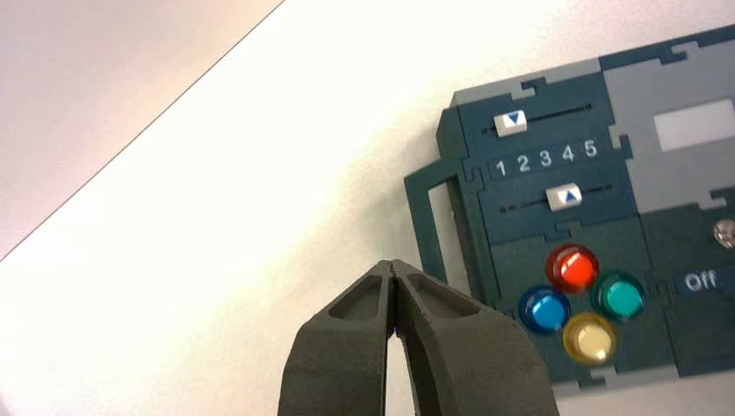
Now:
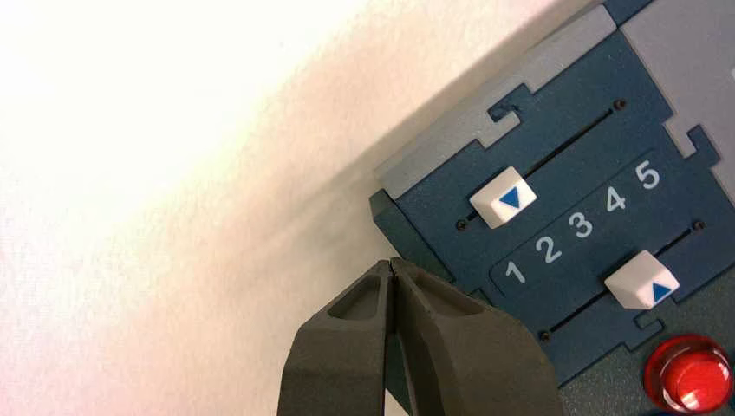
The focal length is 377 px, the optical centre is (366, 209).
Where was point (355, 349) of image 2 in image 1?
on the gripper
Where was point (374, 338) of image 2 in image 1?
on the gripper
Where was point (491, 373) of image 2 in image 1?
on the gripper
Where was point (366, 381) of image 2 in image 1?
on the gripper
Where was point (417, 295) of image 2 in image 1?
on the gripper
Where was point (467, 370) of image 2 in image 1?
on the gripper
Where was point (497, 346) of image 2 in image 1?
on the gripper
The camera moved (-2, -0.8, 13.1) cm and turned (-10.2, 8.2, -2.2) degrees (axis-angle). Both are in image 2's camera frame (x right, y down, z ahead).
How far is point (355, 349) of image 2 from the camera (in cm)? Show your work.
In image 1: it moves with the camera, so can't triangulate
Estimated depth ≈ 7.5 cm
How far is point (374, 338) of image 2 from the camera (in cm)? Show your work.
In image 1: it moves with the camera, so can't triangulate
Estimated depth ≈ 8.0 cm
